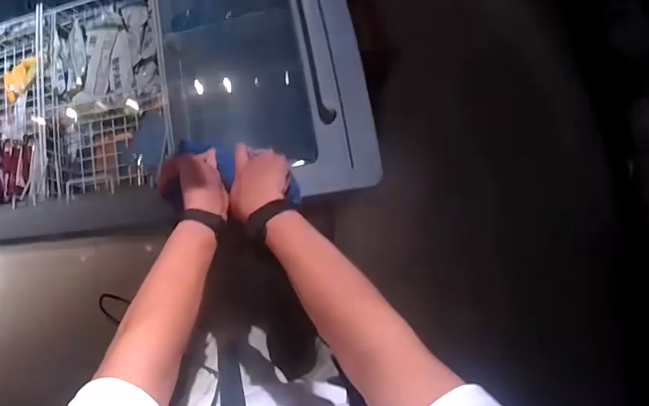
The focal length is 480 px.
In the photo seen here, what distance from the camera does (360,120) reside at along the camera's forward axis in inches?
28.71

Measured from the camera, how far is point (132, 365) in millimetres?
325

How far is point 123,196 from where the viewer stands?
0.780m

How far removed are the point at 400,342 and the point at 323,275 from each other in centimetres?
9.6

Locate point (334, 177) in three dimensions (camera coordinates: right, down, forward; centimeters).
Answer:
(1.5, -3.7, 71.5)

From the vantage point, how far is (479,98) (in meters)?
1.441

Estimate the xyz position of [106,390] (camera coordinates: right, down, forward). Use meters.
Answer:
(-0.146, 0.136, 0.290)

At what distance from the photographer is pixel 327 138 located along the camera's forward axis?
725mm

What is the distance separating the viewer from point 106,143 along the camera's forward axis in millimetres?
1005

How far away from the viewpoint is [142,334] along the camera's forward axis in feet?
1.121

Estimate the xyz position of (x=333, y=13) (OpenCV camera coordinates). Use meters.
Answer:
(0.023, -0.304, 0.727)

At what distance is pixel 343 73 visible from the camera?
2.376 feet

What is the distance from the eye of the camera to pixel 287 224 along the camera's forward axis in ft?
1.627
